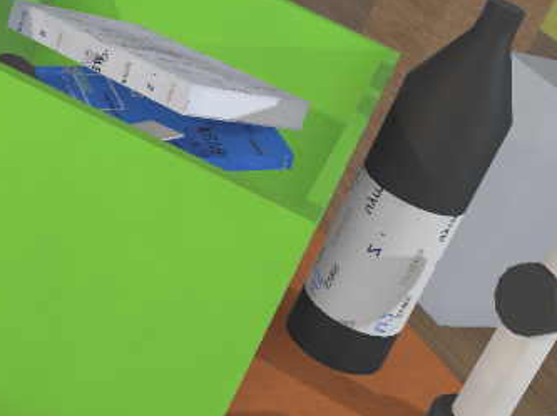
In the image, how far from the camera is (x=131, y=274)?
71.2 centimetres

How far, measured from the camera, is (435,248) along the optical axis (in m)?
0.97

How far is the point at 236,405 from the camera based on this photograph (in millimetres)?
902

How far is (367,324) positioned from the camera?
98.5 centimetres

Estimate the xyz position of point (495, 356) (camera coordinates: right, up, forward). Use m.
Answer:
(0.158, -0.108, 0.914)

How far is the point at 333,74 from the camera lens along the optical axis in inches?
41.38

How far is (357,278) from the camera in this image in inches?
38.23

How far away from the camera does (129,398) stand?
741 mm

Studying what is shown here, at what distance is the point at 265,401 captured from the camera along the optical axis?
3.020ft

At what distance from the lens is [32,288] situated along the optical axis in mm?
728
